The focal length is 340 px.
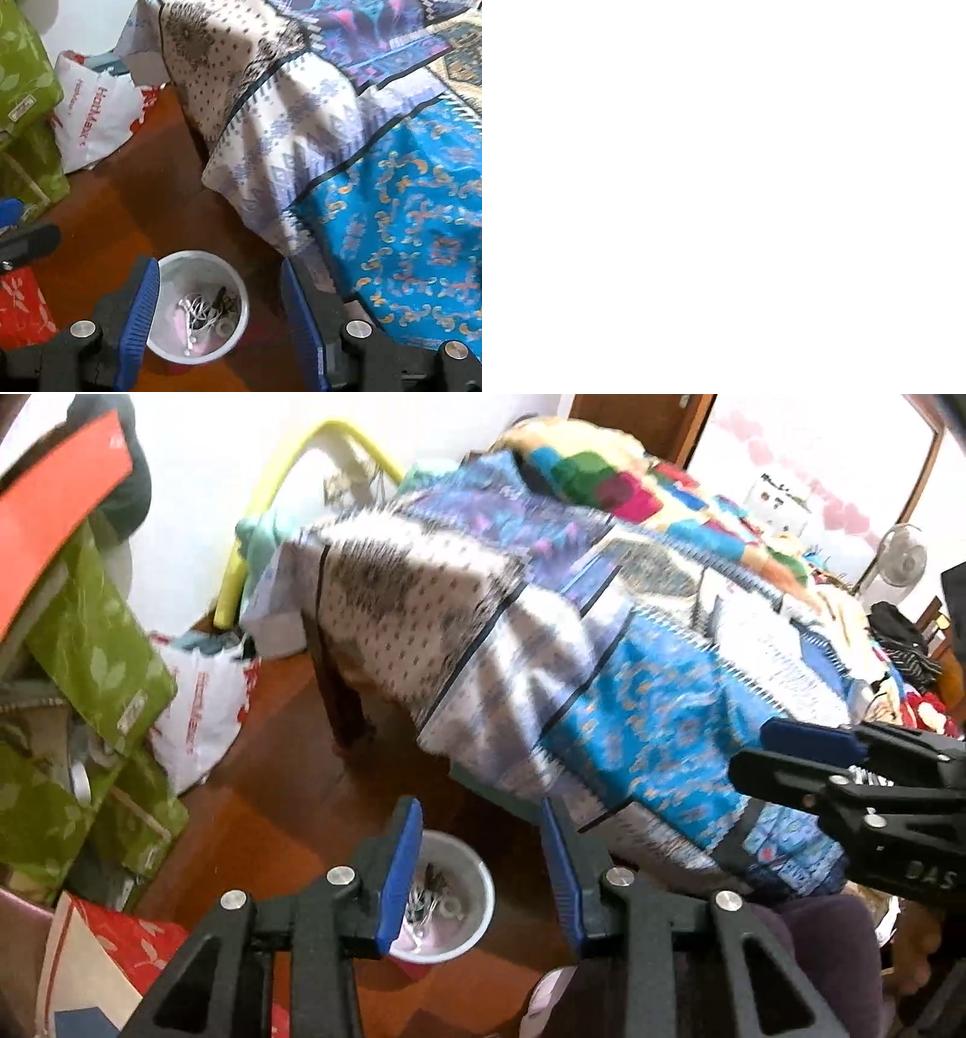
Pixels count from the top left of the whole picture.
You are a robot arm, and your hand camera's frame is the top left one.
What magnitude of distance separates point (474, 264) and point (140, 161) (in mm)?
804

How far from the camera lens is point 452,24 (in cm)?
35.9

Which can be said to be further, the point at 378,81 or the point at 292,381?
the point at 292,381

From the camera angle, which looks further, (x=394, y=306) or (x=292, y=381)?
(x=292, y=381)

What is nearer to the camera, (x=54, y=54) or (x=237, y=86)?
(x=237, y=86)

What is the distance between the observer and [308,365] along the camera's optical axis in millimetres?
79

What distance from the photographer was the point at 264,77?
30.9 centimetres

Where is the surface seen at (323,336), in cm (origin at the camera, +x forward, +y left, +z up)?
(7.9, -2.1, -3.5)

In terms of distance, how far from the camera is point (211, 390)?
1.963 feet

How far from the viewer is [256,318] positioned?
66.2cm

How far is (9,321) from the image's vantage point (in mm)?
492

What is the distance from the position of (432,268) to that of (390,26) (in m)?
0.274

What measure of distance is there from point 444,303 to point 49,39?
1.108m

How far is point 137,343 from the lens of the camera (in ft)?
0.272

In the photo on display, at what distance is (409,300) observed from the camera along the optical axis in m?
0.273

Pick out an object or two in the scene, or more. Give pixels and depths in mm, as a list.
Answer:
- patterned quilt (418, 169): 266 mm
- white shopping bag (101, 126): 819 mm
- small white bin (195, 256): 536 mm

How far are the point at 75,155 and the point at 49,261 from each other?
291 millimetres

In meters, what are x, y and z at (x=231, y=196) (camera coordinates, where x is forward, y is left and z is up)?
(0.396, 0.011, 0.000)
